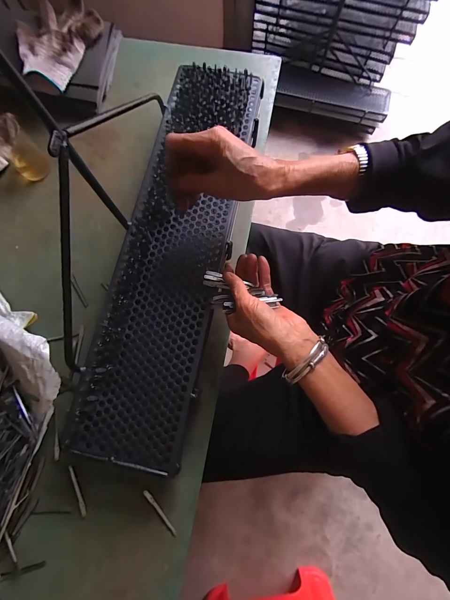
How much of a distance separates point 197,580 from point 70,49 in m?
1.31

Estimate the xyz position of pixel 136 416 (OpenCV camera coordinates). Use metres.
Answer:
(-0.110, 0.146, 0.334)

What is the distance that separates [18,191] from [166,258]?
346 millimetres

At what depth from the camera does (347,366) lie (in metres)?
0.35

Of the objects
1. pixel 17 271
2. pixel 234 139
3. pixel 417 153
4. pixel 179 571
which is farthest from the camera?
pixel 17 271

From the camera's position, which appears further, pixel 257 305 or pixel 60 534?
pixel 60 534

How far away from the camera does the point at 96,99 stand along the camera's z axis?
1.651 feet

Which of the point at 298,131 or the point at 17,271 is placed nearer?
the point at 17,271

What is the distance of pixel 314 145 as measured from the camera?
121.1 cm

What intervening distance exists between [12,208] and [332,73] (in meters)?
1.45

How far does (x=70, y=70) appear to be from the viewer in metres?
0.48

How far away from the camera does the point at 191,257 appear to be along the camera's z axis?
1.226ft

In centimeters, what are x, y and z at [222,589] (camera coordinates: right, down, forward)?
(-0.6, 86.2, 79.3)

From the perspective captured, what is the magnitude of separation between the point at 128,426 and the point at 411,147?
1.564ft

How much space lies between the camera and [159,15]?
133.0 centimetres

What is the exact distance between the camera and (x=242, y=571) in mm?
816

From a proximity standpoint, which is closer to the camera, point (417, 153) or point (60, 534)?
point (417, 153)

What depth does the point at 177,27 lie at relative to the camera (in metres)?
1.40

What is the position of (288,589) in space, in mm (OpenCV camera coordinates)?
(190, 872, 803)

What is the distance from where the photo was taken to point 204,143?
0.27 m

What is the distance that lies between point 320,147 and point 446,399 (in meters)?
1.29

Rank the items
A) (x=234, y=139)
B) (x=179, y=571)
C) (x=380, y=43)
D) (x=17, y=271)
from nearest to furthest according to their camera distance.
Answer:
1. (x=234, y=139)
2. (x=179, y=571)
3. (x=17, y=271)
4. (x=380, y=43)

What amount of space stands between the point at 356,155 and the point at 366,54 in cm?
117.7
